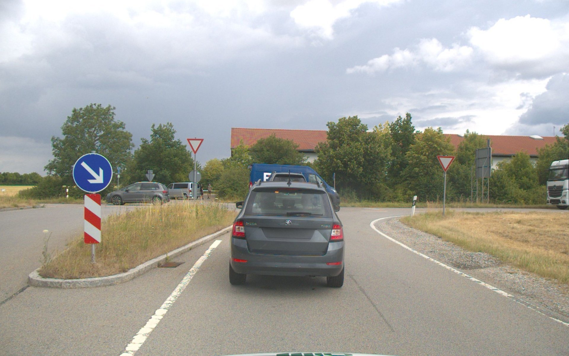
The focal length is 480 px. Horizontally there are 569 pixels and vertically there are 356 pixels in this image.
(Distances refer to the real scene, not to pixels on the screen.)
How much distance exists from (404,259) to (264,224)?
14.9ft

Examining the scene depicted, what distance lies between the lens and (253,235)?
20.3 feet

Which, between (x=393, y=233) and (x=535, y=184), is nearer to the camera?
(x=393, y=233)

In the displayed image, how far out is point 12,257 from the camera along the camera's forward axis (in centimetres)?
893

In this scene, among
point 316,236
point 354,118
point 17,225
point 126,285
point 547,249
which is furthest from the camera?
point 354,118

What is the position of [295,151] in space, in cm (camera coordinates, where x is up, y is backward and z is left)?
(257, -5434, -76)

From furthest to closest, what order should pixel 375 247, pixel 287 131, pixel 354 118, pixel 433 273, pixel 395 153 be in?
pixel 287 131 > pixel 395 153 > pixel 354 118 > pixel 375 247 > pixel 433 273

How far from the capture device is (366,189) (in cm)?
5148

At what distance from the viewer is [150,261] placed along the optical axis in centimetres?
800

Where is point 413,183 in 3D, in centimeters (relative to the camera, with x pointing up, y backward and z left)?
(-81, -4800, -1246)

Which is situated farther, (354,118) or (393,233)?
(354,118)

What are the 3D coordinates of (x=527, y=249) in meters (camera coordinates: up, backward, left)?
(-1.73, -11.62, -5.78)

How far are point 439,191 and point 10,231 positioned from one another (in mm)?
39473

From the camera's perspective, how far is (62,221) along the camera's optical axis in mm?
16512

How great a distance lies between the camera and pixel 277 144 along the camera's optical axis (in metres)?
52.3

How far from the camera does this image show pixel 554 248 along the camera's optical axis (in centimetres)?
1250

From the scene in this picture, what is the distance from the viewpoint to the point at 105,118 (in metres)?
45.7

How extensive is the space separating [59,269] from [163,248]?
2129 mm

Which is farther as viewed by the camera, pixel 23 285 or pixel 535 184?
pixel 535 184

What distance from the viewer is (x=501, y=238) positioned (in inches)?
552

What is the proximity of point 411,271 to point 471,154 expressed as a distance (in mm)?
47848

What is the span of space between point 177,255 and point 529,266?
21.7 feet

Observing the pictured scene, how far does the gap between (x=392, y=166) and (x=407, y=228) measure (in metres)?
40.3
